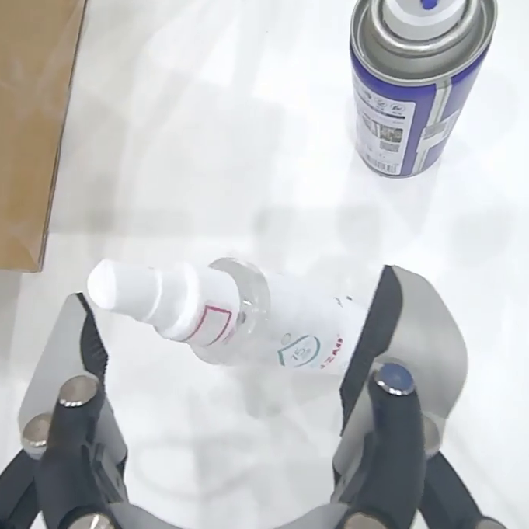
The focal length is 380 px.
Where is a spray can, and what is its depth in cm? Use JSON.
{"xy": [424, 18], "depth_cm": 9.7}
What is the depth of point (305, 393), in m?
0.214
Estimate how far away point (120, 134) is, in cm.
26.0
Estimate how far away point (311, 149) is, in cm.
21.5
